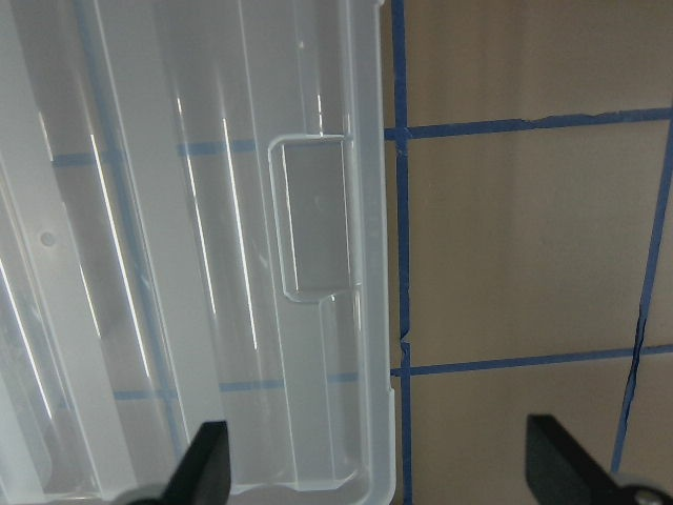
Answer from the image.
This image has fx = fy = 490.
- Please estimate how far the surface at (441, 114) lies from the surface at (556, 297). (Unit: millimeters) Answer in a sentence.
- That's roughly 214 mm.
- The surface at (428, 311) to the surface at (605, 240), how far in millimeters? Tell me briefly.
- Roughly 177 mm.
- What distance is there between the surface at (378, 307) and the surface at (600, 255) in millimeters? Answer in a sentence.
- The distance is about 315 mm.
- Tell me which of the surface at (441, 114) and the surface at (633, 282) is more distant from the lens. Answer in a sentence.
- The farther one is the surface at (633, 282).
